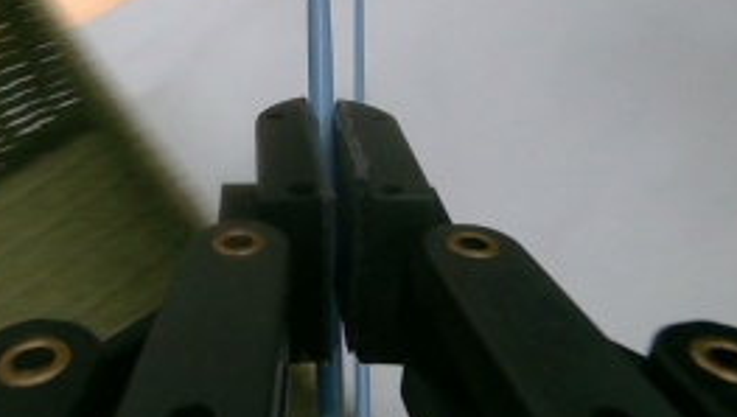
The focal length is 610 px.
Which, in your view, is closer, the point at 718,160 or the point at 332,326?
the point at 332,326

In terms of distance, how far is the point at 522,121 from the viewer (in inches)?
15.35

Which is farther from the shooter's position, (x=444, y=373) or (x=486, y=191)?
(x=486, y=191)

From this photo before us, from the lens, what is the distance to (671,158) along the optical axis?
0.39 meters

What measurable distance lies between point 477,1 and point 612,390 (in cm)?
41.2

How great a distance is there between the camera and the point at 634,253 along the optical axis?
1.167 feet

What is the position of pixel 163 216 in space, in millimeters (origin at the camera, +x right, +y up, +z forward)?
(-114, -5, 327)

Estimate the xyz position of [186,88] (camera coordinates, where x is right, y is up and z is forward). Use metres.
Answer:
(-0.115, 0.076, 0.372)

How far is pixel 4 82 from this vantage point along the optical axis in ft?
0.97

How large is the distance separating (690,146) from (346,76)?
0.701 ft

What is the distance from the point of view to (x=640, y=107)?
0.41 meters

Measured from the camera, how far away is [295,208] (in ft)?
0.29

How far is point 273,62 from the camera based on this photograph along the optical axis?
0.39m

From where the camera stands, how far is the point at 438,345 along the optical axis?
0.08 m

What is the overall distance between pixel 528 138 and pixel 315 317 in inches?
12.41

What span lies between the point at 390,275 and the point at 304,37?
34.1 centimetres

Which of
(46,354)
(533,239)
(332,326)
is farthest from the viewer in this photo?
(533,239)

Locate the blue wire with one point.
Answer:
[320, 1]
